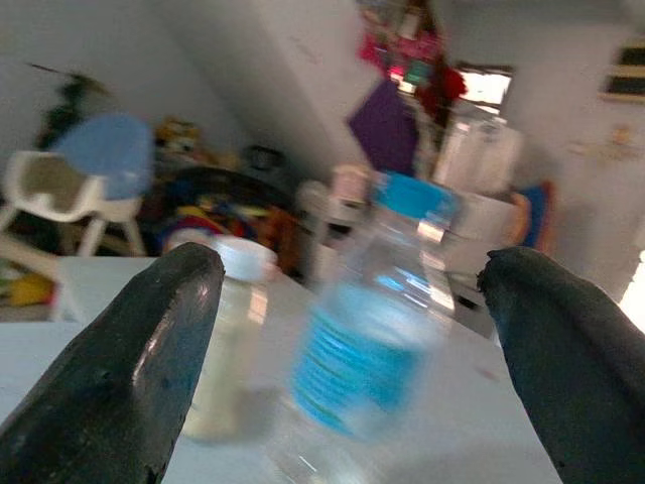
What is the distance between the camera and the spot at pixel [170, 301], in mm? Looks like 66 mm.
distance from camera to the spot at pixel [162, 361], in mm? Roughly 62 mm.
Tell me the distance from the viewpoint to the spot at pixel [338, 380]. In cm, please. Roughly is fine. Somewhere near 19 cm.
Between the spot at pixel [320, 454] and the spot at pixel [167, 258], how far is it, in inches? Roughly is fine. 6 in or so.
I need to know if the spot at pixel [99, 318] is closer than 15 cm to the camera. yep
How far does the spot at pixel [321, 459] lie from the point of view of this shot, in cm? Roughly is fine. Its depth is about 20 cm.
